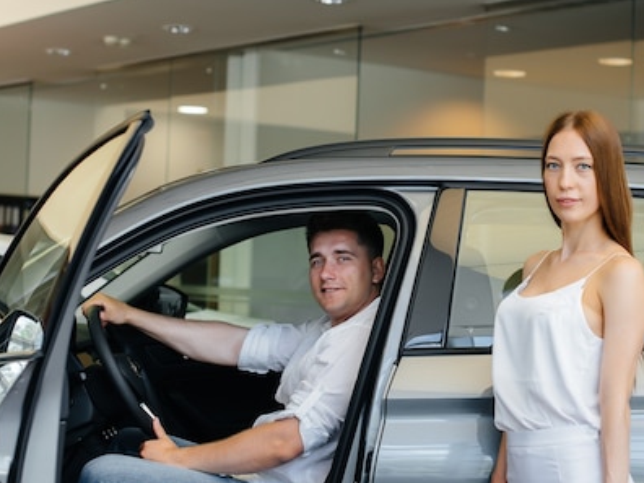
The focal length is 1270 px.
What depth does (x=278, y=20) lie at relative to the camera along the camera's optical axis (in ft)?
32.3

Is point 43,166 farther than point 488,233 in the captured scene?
Yes

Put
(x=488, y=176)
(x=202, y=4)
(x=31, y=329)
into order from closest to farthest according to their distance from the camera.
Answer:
(x=31, y=329)
(x=488, y=176)
(x=202, y=4)

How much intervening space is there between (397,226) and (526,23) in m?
6.31

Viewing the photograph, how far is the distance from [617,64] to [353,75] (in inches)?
101

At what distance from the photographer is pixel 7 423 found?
2.04 m

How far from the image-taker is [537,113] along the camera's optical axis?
330 inches

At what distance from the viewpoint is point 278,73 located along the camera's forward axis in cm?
1080

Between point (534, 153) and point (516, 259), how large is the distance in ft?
1.07

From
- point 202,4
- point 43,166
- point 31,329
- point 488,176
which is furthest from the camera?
point 43,166

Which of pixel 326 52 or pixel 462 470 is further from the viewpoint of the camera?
pixel 326 52

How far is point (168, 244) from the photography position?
3222mm

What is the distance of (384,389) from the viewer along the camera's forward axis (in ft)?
8.02

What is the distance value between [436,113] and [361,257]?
645 cm

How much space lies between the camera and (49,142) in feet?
46.9

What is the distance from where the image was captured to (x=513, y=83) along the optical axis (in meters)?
8.61

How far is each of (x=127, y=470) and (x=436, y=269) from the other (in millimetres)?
801

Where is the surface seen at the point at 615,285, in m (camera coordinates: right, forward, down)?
(0.53, 2.27, 0.08)

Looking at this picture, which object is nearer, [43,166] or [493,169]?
[493,169]

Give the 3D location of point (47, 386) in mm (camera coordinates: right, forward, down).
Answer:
(-440, 2050, 233)

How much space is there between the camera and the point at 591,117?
94.0 inches

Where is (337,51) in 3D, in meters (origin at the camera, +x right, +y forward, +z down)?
(0.13, 10.20, -1.52)

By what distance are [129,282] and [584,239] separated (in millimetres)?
1321
